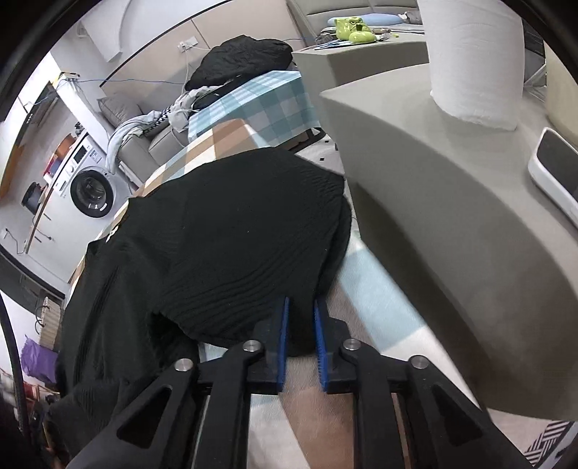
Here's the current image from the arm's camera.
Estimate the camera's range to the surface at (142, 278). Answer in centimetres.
20.1 cm
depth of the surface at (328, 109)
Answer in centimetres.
20.4 cm
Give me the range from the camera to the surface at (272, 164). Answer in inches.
8.9 in
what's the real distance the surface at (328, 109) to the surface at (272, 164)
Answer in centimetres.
8.8 cm
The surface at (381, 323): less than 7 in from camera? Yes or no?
yes
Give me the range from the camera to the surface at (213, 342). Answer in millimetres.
132 mm
